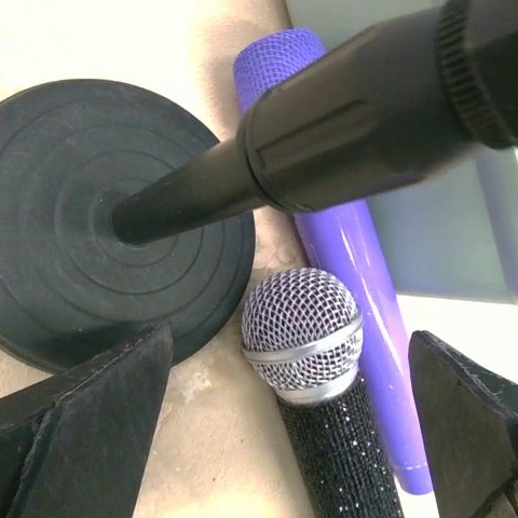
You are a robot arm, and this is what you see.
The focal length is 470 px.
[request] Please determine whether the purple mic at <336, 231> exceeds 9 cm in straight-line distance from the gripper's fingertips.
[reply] Nope
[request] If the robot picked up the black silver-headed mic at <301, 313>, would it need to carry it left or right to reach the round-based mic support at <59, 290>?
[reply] Left
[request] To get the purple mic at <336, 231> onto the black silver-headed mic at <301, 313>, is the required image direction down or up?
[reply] Down
